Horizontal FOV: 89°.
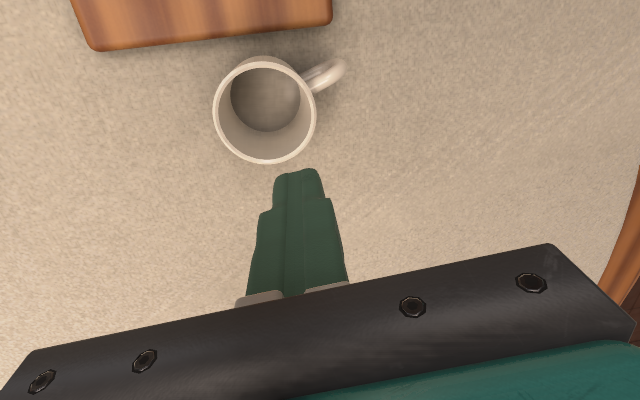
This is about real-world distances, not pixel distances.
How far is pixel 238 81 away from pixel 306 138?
9.3 cm

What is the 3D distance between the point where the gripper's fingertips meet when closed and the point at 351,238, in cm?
25.9

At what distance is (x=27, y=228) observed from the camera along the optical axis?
1.103 ft

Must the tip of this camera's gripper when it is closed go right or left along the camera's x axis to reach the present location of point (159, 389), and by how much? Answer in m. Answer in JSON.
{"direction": "left", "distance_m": 0.018}

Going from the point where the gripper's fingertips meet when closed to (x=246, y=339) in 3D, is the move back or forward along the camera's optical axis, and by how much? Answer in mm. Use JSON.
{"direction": "back", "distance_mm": 92}

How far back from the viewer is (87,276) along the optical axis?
1.225 ft

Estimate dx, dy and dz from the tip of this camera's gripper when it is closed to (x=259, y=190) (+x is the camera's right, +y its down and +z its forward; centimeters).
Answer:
(-5.6, -0.5, 20.1)

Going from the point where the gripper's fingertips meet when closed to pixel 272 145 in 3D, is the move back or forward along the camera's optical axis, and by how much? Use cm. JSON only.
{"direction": "forward", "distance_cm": 13.4}

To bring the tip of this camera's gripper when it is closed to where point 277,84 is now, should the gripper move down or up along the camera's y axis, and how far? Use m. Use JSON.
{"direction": "up", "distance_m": 0.100}

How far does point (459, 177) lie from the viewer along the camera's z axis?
1.252 feet

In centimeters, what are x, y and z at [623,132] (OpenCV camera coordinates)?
(35.6, -7.9, 38.5)

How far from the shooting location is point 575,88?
349 millimetres

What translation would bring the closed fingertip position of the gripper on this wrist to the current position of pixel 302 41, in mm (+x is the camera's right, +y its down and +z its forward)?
(-6, -136, 138)

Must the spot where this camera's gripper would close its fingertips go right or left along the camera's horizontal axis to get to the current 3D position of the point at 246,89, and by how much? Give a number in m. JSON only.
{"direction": "left", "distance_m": 0.058}

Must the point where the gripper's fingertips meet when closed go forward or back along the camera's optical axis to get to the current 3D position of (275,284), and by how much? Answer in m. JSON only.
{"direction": "back", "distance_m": 0.064}

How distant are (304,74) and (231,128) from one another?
0.259ft

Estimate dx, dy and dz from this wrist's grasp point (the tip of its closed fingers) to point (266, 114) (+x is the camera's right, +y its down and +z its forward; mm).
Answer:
(-42, -76, 158)

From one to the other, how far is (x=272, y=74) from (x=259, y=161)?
0.296ft

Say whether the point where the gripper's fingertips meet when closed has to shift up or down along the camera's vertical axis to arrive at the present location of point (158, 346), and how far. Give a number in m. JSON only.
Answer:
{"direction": "down", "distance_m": 0.033}

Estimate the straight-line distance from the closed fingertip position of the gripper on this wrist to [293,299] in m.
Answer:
0.090
